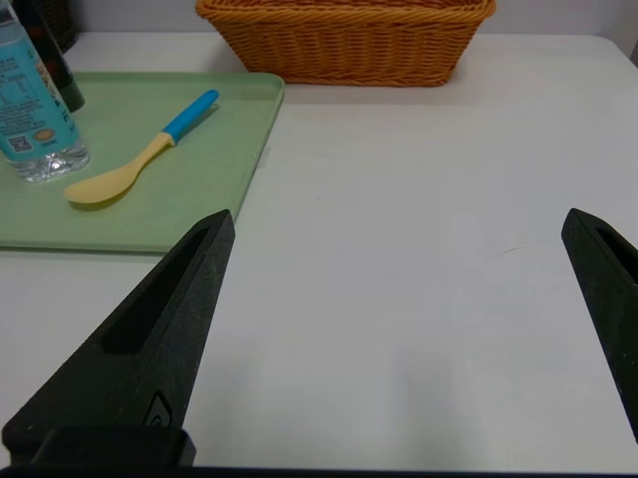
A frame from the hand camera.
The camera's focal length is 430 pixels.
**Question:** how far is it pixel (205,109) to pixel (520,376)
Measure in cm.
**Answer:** 35.7

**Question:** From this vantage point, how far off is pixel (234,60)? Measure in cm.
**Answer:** 54.5

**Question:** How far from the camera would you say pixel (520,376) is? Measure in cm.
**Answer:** 22.0

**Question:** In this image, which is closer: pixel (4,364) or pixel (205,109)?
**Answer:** pixel (4,364)

